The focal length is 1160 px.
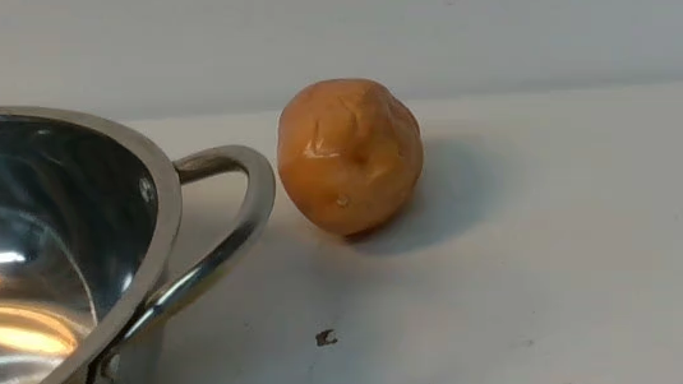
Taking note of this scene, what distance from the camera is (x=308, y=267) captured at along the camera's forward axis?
0.517m

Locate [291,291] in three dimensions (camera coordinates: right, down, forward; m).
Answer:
(-0.021, 0.042, 0.503)

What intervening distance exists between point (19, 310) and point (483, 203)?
0.663 ft

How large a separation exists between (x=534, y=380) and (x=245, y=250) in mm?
115

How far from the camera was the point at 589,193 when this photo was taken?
20.43 inches

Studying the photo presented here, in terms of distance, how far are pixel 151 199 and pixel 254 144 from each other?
0.194 meters

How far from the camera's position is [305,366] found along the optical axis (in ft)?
1.487

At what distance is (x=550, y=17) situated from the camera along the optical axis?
60.4 cm

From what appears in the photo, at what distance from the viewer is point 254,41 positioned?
65.7cm

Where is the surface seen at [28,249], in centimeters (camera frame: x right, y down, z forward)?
(-12.9, 2.4, 51.3)

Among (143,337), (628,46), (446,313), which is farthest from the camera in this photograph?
(628,46)

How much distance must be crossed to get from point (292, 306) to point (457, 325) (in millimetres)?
76

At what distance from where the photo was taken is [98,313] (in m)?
0.478

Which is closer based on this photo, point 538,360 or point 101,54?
point 538,360

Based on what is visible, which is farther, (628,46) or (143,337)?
(628,46)

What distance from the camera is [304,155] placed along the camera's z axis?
49.7 centimetres

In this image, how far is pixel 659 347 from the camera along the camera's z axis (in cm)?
41.2

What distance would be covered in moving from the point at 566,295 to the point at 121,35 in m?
0.331

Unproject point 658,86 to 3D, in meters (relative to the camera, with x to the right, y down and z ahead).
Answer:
(0.168, -0.057, 0.600)

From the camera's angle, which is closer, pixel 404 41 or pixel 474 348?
pixel 474 348

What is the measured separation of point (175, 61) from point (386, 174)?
0.222m

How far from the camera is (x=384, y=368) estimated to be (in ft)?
1.442

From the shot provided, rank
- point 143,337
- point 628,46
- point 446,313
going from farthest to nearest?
point 628,46 → point 446,313 → point 143,337
